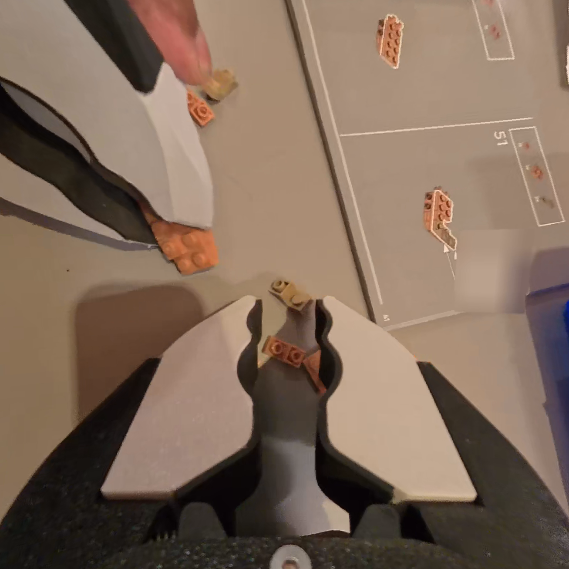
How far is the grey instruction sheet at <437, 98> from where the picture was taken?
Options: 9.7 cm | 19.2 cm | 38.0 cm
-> 19.2 cm
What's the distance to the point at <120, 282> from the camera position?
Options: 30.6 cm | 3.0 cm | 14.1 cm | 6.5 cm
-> 14.1 cm
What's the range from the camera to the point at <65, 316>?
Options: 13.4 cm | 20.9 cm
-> 13.4 cm
